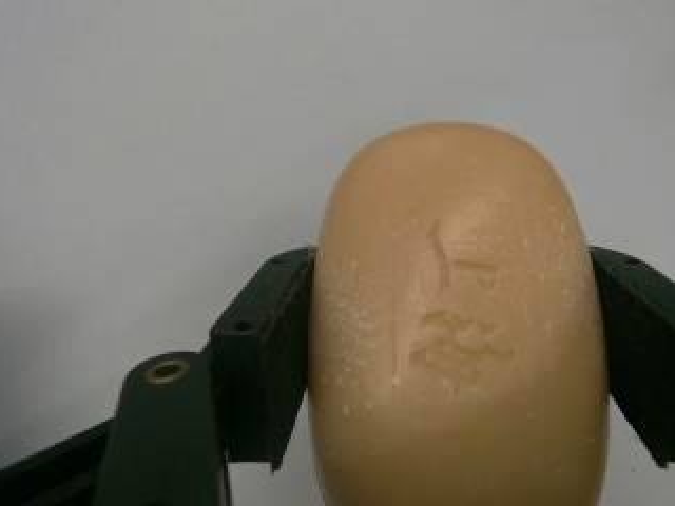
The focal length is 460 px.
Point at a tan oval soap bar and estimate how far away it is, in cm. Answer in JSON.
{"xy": [458, 370], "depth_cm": 7.1}
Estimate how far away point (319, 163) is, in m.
0.203
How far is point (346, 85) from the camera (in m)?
0.227
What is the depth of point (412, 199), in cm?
8.3
